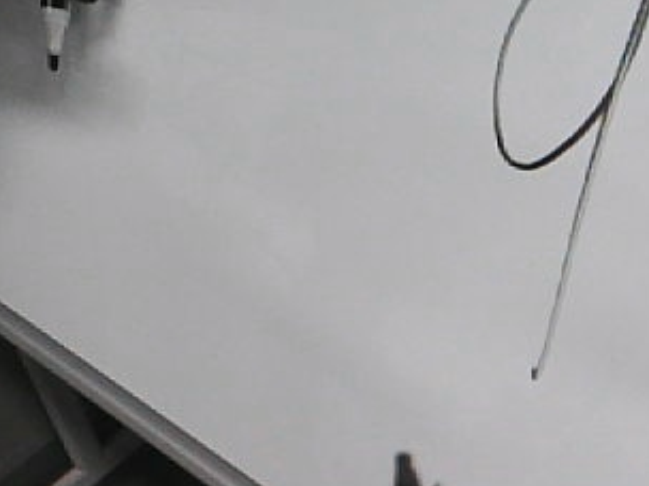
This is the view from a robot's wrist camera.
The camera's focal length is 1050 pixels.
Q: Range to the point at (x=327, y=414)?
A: 19.4 inches.
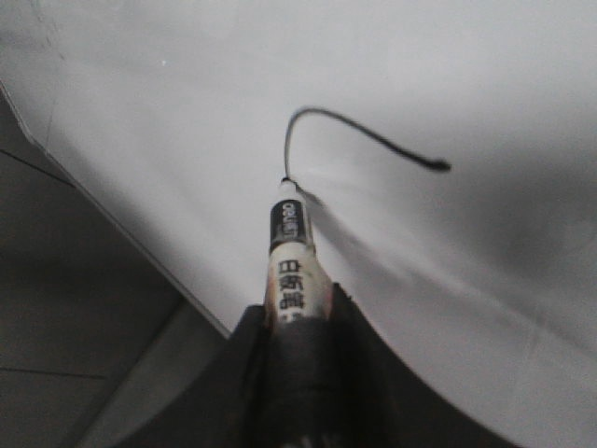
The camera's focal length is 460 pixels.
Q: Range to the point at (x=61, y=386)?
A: 45.0 inches.
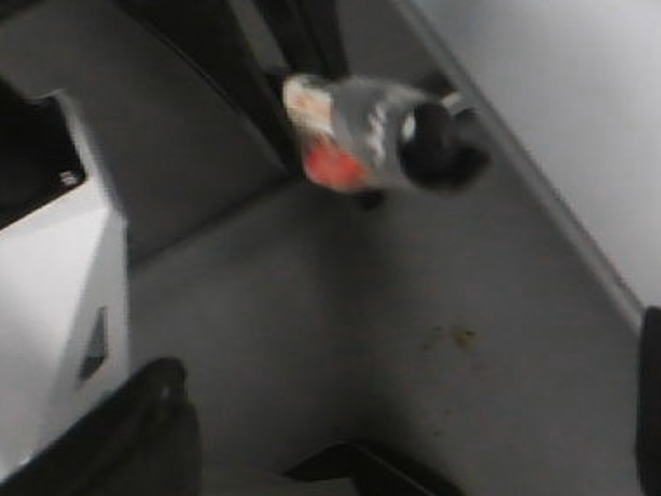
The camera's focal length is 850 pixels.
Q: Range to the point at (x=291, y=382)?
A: 52.5 inches.
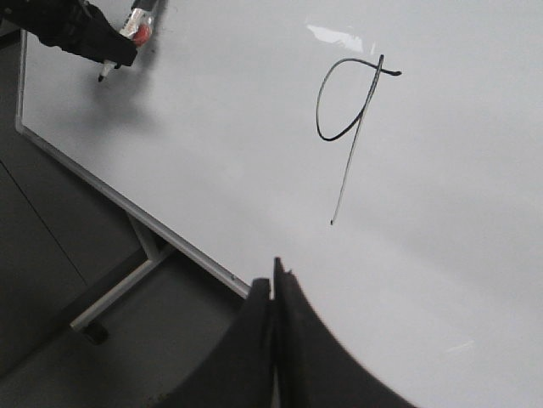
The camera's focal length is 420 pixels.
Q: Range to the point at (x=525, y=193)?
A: 12.2 inches.
